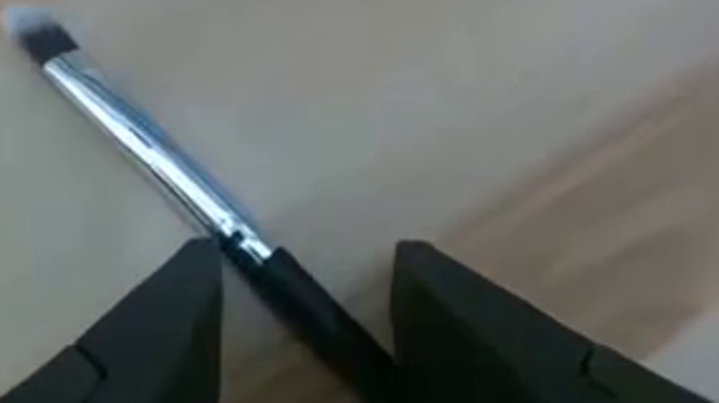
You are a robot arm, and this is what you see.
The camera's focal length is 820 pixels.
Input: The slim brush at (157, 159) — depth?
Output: 10.0 centimetres.
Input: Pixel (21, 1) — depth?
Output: 10.1 centimetres.
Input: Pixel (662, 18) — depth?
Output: 11.3 centimetres.
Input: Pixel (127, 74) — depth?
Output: 10.1 centimetres.
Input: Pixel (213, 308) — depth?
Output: 8.8 centimetres.
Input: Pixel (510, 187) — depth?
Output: 10.6 centimetres.
